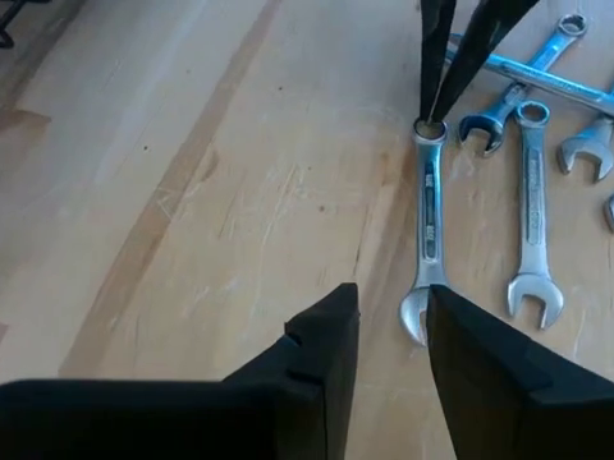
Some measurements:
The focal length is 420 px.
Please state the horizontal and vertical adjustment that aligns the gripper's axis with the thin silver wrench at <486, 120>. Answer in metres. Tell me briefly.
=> It's 0.061 m to the right and 0.039 m up.
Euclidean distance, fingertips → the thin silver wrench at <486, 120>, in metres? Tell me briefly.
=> It measures 0.134 m.
